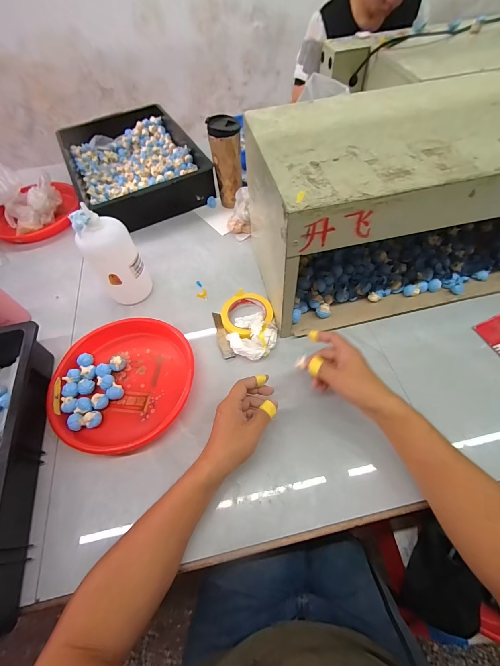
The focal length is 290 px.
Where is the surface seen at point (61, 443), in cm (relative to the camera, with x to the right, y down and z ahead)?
(-31.9, 18.7, 49.0)

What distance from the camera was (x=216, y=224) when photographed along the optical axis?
30.64 inches

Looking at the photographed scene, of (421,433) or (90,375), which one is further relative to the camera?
(90,375)

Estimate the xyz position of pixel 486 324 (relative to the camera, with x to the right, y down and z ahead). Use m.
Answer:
(0.449, -0.017, 0.553)

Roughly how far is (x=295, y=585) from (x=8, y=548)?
1.426 ft

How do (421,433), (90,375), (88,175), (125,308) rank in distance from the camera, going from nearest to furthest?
(421,433) → (90,375) → (125,308) → (88,175)

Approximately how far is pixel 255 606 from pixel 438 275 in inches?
25.96

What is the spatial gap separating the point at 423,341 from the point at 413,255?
0.192 m

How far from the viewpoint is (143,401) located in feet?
1.710

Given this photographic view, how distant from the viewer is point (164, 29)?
5.027 ft

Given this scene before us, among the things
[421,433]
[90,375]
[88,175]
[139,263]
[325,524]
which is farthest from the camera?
[88,175]

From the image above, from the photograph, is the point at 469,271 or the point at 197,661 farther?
the point at 469,271

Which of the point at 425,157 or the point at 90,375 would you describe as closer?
the point at 425,157

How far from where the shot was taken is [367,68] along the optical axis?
0.651 meters

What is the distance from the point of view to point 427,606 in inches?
21.10

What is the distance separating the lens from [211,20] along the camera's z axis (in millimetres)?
1535

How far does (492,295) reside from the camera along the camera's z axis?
58.1 centimetres

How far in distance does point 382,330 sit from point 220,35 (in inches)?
75.86

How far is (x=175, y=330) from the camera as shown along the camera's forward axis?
0.554 metres

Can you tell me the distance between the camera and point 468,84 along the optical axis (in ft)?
1.623

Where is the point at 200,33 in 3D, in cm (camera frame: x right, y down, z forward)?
(-26.3, -159.0, 156.5)

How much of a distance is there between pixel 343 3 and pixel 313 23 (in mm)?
96

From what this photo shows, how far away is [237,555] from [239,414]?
19.3 centimetres
